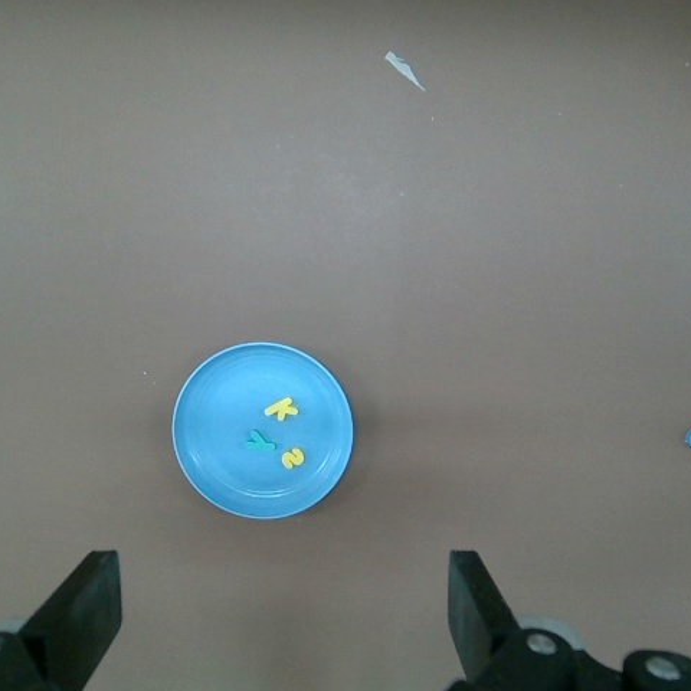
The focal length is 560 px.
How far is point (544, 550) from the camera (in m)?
0.641
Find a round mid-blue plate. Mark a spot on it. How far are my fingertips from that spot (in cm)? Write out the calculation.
Where the fingertips would meet: pixel (286, 562), depth ≈ 16.4 cm
Round mid-blue plate: pixel (264, 454), depth ≈ 62.9 cm
Forward = object depth − fingertip depth = 62.9 − 16.4 = 46.5 cm
Right of the fingertips ≈ -5.4 cm
Down from the fingertips ≈ 5.3 cm
Straight-line distance = √(forward² + right² + down²) = √(46.5² + (-5.4)² + 5.3²) = 47.1 cm
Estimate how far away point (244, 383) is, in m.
0.619
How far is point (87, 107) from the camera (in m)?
0.593
